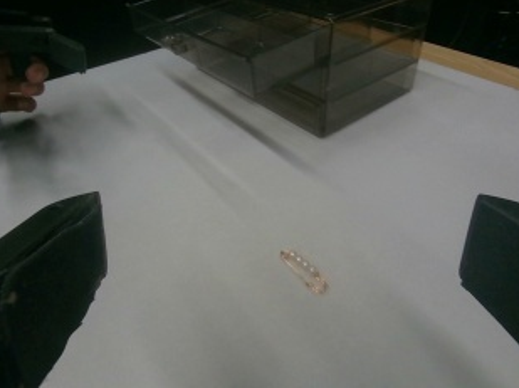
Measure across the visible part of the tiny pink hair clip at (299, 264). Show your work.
Physical size ≈ 3.6 cm
Opposite edges: (285, 251), (325, 290)
Size in the image = √((325 − 285)² + (290 − 251)²) = 56 px
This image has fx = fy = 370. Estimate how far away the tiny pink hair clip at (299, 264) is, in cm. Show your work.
Distance = focal length × physical size ÷ size in the image = 370 × 3.6 ÷ 56 = 23.8 cm
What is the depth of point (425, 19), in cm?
33.8
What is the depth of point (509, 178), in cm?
27.9
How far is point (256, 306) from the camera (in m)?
0.216
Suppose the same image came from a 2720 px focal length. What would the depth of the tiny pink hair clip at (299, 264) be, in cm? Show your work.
Distance = focal length × physical size ÷ size in the image = 2720 × 3.6 ÷ 56 = 174.9 cm
